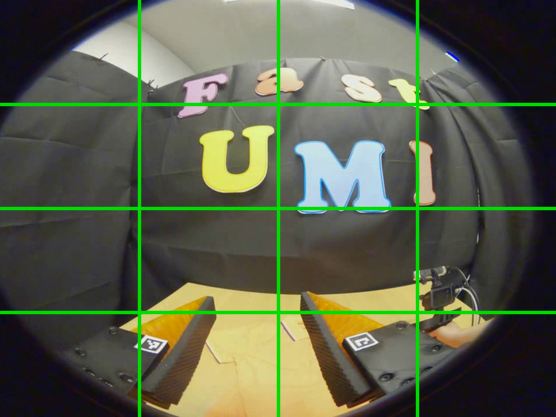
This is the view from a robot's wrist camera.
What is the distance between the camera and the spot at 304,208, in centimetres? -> 71.5 cm
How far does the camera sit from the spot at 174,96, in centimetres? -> 85.1 cm
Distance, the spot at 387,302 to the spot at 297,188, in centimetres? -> 64.2 cm
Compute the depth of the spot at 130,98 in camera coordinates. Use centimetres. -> 73.7 cm
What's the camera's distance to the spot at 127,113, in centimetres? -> 75.1 cm
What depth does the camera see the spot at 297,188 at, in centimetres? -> 72.8 cm
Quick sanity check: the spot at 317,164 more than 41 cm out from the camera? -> yes
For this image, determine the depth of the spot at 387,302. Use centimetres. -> 54.1 cm
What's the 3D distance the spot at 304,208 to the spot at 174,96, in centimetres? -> 113.8 cm
